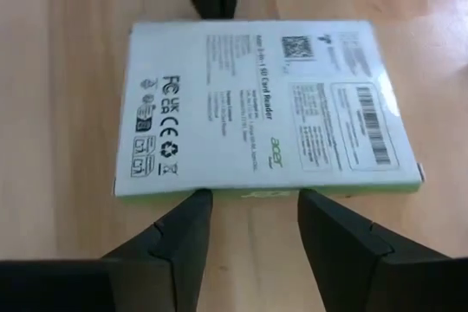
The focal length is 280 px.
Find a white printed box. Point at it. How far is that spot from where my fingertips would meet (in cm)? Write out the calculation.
Where the fingertips would meet: pixel (260, 204), depth ≈ 10.9 cm
White printed box: pixel (262, 118), depth ≈ 11.8 cm
Ahead = object depth − fingertip depth = 11.8 − 10.9 = 0.9 cm
Right of the fingertips ≈ 0.1 cm
Down from the fingertips ≈ -3.4 cm
Total distance = √(ahead² + right² + down²) = √(0.9² + 0.1² + (-3.4)²) = 3.5 cm
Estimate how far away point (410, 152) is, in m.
0.116
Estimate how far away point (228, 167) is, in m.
0.111
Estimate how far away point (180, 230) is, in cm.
7.1
